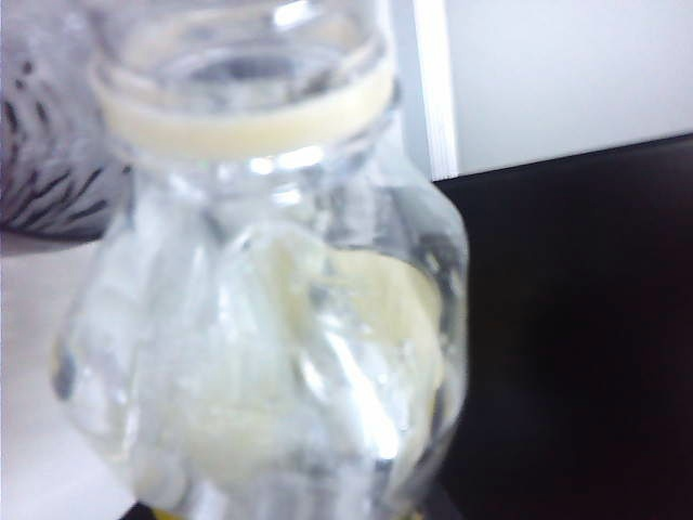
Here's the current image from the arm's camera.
Weighing the point at (x=491, y=431) against the point at (x=557, y=83) for camera distance, the nearer is the point at (x=491, y=431).
The depth of the point at (x=12, y=294) is 16.3 cm.
Of the point at (x=658, y=161) and the point at (x=459, y=43), the more remote from the camera is the point at (x=459, y=43).
The point at (x=67, y=346) has a depth from the camera of 17.3 cm.
